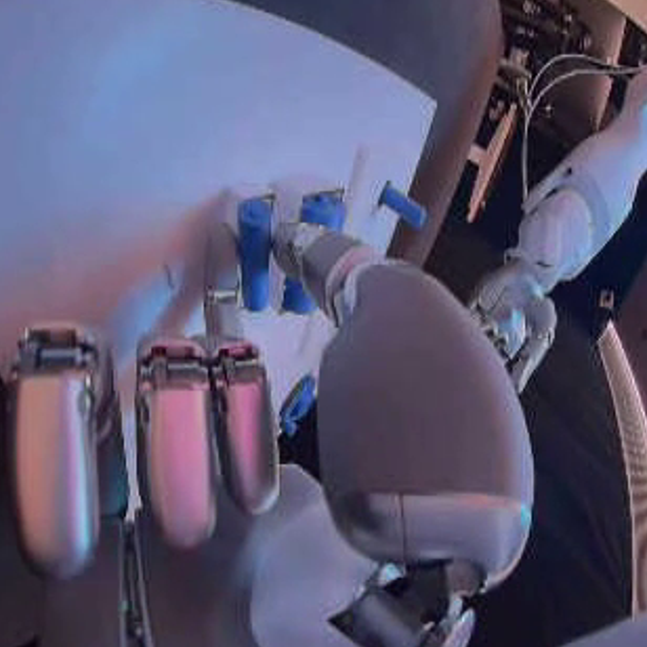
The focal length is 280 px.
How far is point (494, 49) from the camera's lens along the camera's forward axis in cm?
41.5

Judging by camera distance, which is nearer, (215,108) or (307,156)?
(215,108)

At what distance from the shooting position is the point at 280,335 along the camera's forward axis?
239mm

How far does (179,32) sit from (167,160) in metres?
0.040

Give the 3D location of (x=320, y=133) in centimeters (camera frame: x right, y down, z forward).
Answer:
(0.0, -9.1, 15.6)

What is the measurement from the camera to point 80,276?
81 millimetres

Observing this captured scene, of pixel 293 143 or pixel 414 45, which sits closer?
pixel 293 143

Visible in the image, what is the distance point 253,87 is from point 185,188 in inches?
1.87

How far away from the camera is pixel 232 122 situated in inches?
4.19

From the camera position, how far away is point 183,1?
0.064m

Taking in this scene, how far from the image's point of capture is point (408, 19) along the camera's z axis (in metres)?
0.168

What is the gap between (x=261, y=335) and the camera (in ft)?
0.694

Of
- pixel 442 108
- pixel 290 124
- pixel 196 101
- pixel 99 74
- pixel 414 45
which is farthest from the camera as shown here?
pixel 442 108

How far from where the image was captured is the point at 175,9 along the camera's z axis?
6.3 centimetres

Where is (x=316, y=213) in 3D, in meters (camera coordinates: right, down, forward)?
(-0.003, -0.046, 0.143)

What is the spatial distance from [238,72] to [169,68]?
0.032 m

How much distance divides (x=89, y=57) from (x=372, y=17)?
164 millimetres

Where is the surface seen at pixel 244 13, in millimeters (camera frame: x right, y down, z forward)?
(-28, -100, 83)

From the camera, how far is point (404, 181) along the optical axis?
11.91 inches

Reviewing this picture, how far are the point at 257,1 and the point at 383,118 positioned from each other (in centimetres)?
14.4

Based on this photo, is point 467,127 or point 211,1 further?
point 467,127

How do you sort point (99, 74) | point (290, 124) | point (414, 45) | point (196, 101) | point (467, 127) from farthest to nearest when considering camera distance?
point (467, 127)
point (414, 45)
point (290, 124)
point (196, 101)
point (99, 74)
